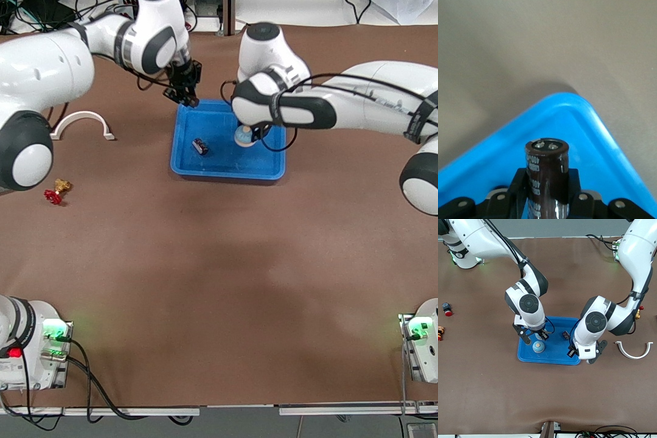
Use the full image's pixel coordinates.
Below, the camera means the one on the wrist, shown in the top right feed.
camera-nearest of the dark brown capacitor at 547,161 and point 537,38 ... dark brown capacitor at 547,161
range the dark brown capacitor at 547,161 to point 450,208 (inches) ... 2
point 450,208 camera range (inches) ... 4
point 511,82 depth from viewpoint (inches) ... 10
